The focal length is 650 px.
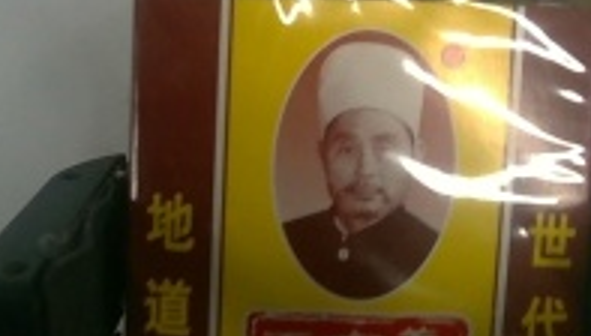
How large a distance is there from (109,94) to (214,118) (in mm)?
43

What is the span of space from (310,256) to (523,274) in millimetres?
24

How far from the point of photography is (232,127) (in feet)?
0.231

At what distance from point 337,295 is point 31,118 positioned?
64 mm

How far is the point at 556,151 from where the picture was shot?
2.82 inches

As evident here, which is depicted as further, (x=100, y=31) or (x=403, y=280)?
(x=100, y=31)

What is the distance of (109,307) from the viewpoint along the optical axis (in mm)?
80

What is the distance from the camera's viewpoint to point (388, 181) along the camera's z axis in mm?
71

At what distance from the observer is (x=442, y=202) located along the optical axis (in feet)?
0.235

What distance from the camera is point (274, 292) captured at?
0.072 m

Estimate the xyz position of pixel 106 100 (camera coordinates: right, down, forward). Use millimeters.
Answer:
(-31, -11, 107)

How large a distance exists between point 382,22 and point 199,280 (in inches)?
1.35

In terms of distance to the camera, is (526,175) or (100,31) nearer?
(526,175)

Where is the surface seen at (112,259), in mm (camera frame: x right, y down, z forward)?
(-23, 11, 80)

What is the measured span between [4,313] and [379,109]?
43mm

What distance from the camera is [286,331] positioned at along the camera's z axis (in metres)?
0.073

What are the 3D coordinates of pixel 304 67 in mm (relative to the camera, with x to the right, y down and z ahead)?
(1, -11, 70)

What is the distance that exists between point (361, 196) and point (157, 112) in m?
0.024

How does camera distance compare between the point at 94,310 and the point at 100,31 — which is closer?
the point at 94,310

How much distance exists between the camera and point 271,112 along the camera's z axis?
0.070m

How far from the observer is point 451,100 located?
71 millimetres
